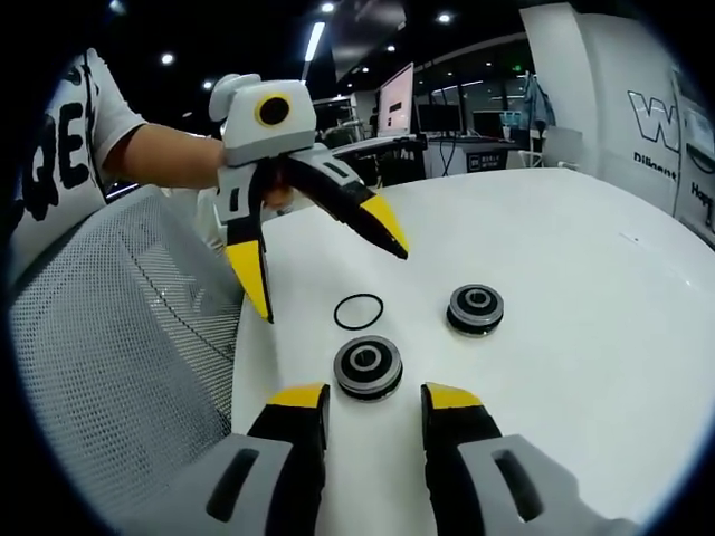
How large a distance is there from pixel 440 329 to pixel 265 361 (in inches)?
5.43

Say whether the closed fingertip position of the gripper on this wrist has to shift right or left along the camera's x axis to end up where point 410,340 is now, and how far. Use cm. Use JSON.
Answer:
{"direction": "right", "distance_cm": 2.7}

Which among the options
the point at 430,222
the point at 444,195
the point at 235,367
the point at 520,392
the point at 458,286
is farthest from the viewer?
the point at 444,195

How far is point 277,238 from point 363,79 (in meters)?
5.24

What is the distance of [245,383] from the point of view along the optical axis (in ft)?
0.49

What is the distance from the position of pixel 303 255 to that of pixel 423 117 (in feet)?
8.21

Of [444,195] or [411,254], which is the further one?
[444,195]

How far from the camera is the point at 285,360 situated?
0.544 ft

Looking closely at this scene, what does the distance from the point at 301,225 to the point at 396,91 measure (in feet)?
1.97

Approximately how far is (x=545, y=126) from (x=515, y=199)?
6.931 ft

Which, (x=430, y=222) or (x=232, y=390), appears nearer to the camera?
(x=232, y=390)

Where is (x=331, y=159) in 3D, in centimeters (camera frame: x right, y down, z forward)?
(-3.0, -9.6, 17.8)

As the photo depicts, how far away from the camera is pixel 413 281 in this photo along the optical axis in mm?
222

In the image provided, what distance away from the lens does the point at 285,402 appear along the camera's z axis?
0.08m

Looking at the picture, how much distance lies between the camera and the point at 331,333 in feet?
0.60

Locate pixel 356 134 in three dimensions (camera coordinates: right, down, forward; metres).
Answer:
(-0.200, -2.540, 3.745)

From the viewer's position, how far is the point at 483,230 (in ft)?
0.94

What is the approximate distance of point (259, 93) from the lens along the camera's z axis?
0.12 metres

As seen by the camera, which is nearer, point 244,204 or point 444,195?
point 244,204

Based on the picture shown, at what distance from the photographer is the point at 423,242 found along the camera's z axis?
0.926ft

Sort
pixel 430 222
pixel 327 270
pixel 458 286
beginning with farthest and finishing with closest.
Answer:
pixel 430 222 > pixel 327 270 > pixel 458 286

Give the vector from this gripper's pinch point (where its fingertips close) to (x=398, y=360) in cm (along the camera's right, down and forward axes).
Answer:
(1.4, -1.1, 0.9)

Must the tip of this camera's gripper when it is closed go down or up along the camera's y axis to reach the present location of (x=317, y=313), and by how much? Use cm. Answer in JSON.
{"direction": "up", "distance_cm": 2.8}

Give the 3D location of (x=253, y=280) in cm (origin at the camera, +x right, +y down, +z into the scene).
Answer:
(-6.1, 0.3, 11.6)

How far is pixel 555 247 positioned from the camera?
0.23 metres

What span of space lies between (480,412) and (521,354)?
9.2cm

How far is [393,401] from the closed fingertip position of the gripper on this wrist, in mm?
18
